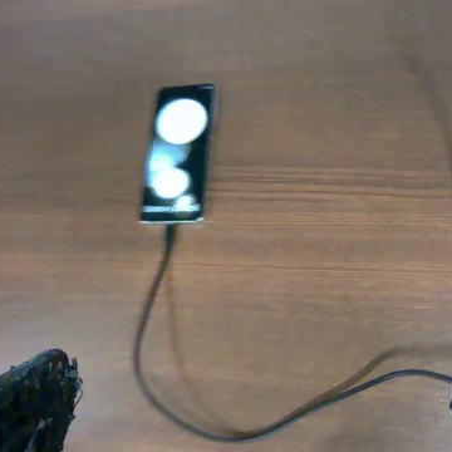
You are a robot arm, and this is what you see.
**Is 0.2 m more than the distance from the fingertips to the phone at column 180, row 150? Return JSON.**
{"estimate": false}

